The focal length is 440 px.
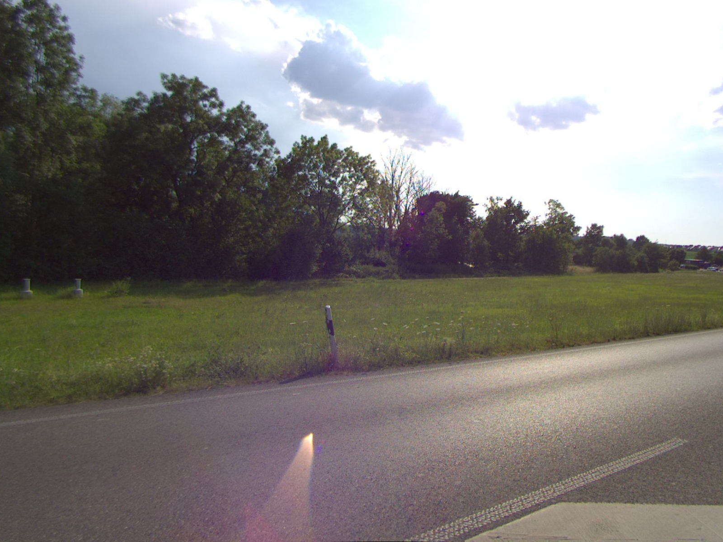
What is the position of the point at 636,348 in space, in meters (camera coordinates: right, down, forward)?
(5.90, 1.59, 9.16)

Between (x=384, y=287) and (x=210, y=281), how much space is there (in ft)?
39.1

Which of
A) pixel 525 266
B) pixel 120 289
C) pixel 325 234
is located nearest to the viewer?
pixel 120 289

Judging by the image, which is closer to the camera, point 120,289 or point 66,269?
point 120,289

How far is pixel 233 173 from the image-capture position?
153 ft

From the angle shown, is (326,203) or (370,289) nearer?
(370,289)

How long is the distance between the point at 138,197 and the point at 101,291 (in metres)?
17.6

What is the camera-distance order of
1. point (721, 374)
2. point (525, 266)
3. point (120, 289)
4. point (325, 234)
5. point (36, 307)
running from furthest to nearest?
point (525, 266)
point (325, 234)
point (120, 289)
point (36, 307)
point (721, 374)

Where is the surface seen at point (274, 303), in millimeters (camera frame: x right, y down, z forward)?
(-4104, 1464, 21395)

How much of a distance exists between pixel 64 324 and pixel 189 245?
23.5 meters

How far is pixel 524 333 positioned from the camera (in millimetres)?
10830

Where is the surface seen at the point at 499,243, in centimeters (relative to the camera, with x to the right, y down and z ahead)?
(2405, -458, 7561)

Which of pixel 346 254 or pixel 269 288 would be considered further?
pixel 346 254

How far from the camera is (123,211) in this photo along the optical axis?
31.9 metres

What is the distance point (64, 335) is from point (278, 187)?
3828 cm

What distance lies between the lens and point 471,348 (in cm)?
913

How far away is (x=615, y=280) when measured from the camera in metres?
49.5

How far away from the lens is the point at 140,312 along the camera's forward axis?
651 inches

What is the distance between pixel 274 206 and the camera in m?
48.0

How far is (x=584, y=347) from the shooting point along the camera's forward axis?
9235mm

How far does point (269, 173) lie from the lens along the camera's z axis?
40942 mm

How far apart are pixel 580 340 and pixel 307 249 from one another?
32.2 metres

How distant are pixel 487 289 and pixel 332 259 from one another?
18.0 m
